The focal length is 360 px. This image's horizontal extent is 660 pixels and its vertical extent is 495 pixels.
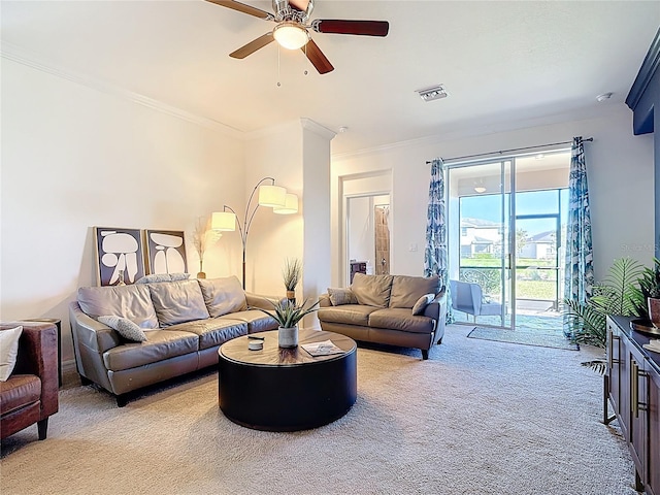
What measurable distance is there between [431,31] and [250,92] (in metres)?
2.11

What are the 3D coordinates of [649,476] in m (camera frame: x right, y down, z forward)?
(1.38, 0.99, 1.54)

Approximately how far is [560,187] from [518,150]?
2.30 meters

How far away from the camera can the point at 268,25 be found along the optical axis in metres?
2.88

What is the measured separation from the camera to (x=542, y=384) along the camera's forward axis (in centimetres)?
323

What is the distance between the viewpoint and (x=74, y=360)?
359 centimetres

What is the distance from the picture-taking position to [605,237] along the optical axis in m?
4.62

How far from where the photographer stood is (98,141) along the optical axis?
3.86 meters

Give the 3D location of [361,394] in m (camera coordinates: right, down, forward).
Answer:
(0.26, 1.23, 2.97)

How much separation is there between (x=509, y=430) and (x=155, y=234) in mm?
4133

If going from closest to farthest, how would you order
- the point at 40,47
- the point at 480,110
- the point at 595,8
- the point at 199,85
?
1. the point at 595,8
2. the point at 40,47
3. the point at 199,85
4. the point at 480,110

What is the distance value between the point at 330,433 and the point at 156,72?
371 centimetres

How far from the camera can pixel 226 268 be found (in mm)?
5324

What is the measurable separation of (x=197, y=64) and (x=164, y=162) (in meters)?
1.50

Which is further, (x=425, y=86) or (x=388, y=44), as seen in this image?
(x=425, y=86)

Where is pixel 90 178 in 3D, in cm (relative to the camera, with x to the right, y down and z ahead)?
(-255, -73, 379)

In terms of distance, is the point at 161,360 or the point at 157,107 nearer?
the point at 161,360

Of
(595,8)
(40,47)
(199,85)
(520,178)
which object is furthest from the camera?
(520,178)

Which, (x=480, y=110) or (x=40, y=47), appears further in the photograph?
(x=480, y=110)

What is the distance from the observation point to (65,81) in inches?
141

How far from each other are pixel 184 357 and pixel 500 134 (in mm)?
5159

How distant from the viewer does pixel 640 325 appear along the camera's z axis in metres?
1.98

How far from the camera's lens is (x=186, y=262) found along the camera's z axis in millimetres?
4695
